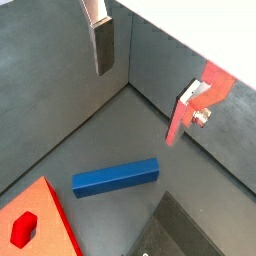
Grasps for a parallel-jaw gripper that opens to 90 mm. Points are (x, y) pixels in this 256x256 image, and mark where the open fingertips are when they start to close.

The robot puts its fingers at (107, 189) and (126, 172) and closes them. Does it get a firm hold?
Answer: No

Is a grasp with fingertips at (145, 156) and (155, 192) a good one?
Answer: No

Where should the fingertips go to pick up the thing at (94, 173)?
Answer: [[114, 162], [119, 202]]

